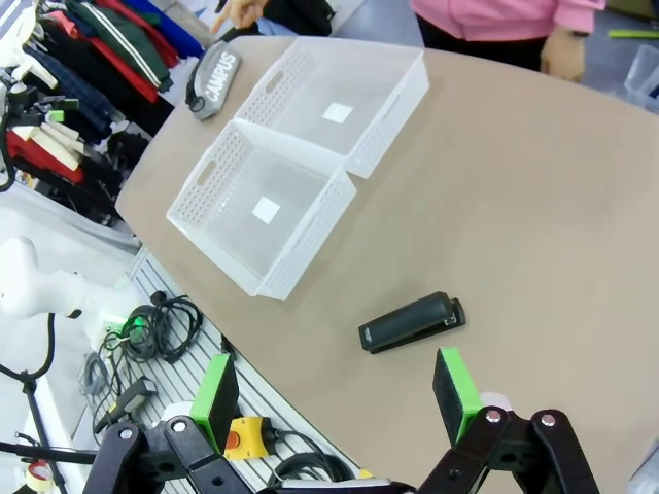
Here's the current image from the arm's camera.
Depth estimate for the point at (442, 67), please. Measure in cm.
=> Estimated at 55 centimeters.
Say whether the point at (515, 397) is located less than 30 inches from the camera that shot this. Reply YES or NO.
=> YES
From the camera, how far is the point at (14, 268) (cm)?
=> Looks like 60 centimeters.
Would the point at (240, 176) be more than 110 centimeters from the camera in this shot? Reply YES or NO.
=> NO
